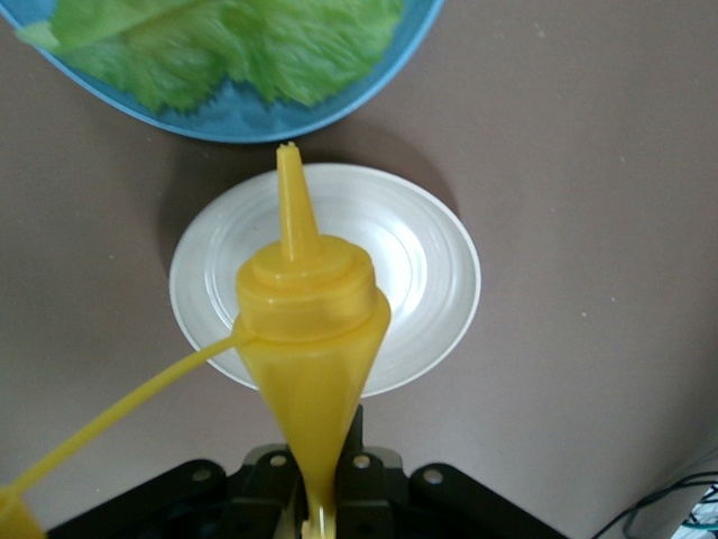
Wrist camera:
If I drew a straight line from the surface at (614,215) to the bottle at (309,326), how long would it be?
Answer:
27.0cm
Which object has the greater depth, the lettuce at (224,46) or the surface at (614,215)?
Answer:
the surface at (614,215)
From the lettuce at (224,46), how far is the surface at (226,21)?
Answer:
1.1cm
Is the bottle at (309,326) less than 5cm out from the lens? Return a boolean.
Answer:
false
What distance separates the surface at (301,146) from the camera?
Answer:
24.7cm
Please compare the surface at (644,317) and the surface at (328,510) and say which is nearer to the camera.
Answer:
the surface at (328,510)
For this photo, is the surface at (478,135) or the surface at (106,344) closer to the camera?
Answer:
the surface at (478,135)
